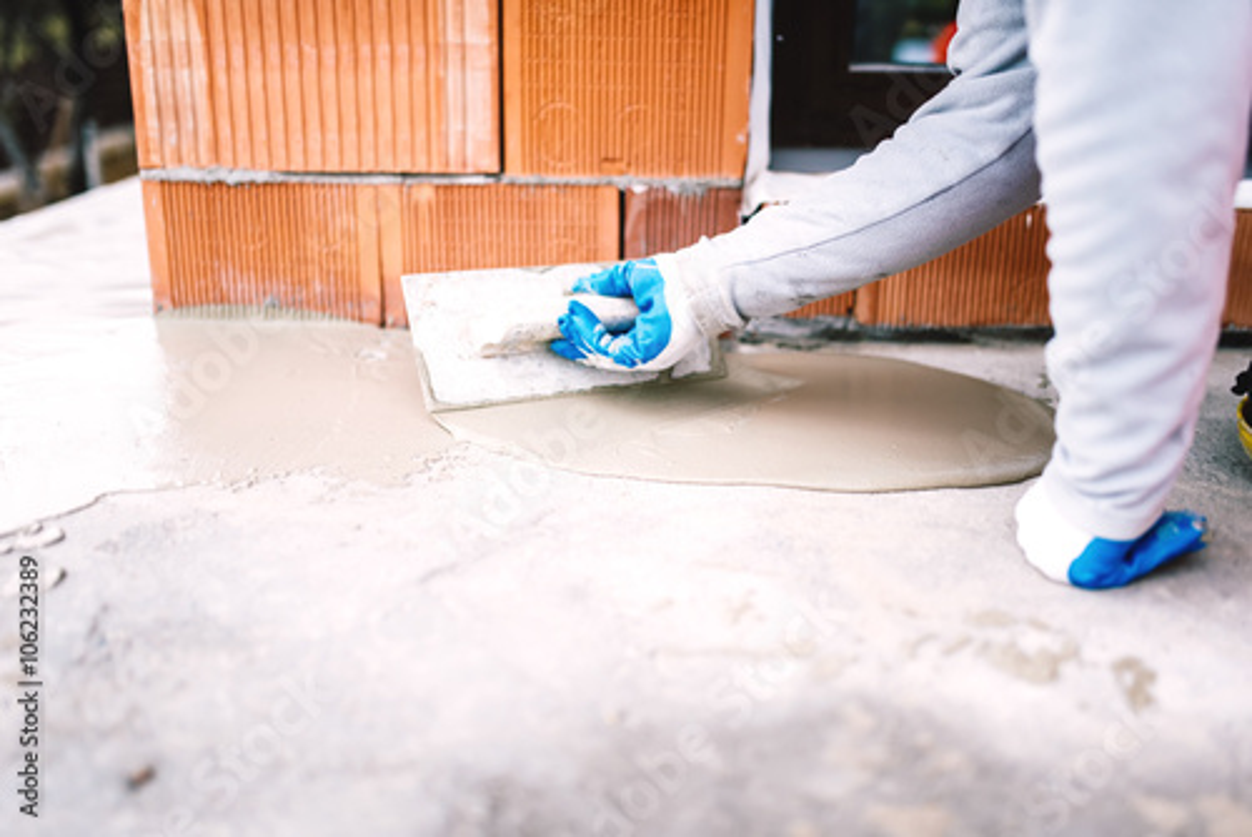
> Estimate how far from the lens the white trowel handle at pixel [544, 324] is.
Roughly 1.24 metres.
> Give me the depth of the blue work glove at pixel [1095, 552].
Roughly 0.97 metres.
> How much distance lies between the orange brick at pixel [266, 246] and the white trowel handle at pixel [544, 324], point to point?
Roughly 0.36 metres.
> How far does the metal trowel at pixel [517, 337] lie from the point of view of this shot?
Roughly 1.24 metres.
